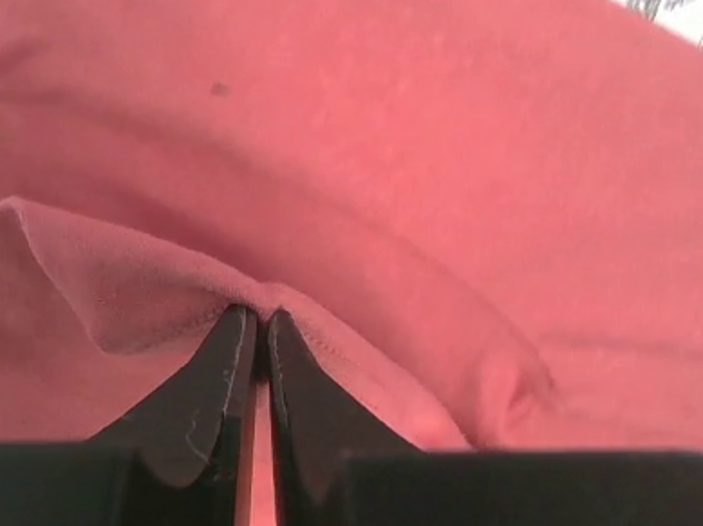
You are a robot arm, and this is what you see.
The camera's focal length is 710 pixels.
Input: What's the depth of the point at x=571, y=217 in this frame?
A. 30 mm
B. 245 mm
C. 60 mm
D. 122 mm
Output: B
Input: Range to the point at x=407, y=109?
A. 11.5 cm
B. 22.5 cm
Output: B
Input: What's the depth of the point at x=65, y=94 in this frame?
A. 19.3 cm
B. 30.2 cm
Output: A
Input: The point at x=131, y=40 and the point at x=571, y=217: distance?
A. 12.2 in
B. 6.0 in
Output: B
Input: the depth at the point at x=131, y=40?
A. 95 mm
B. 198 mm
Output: B
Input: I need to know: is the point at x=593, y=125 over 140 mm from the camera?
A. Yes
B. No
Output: A
